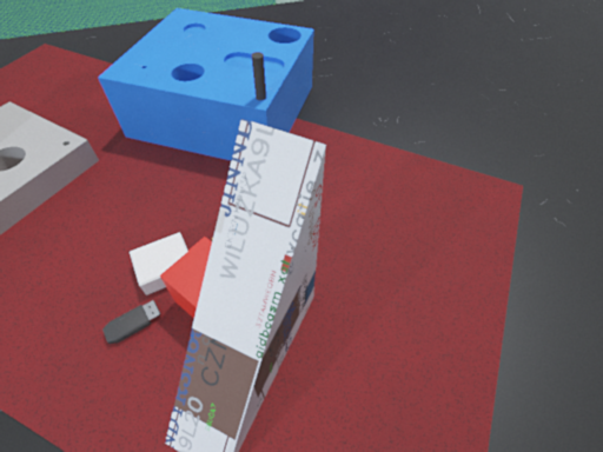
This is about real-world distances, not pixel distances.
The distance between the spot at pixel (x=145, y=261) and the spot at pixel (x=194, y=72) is 21 cm.
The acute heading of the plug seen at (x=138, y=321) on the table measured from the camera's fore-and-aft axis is 55 degrees.
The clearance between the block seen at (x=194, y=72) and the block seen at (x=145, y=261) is 11 cm.
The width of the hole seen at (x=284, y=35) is 4 cm.
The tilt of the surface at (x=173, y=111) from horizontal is 90 degrees.
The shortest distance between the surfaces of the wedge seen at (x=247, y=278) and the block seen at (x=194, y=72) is 13 cm.
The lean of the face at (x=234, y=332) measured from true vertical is 40 degrees.
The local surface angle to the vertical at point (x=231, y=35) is 90 degrees.
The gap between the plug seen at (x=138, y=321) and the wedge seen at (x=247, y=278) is 6 cm.
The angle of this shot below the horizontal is 53 degrees.
